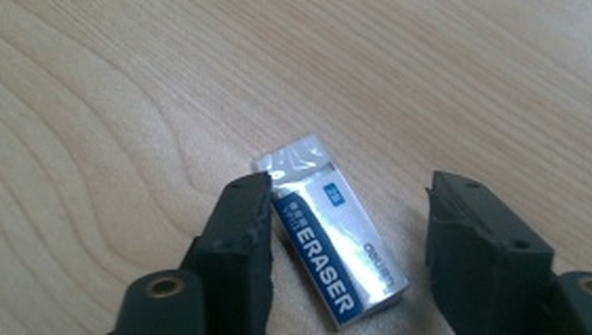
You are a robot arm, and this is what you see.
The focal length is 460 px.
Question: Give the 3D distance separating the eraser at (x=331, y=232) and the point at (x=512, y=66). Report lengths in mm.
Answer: 78 millimeters or so.

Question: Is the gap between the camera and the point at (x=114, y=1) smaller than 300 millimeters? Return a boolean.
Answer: true

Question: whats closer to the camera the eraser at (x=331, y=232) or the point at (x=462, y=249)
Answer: That's the point at (x=462, y=249).

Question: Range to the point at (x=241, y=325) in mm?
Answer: Maybe 70 millimeters.

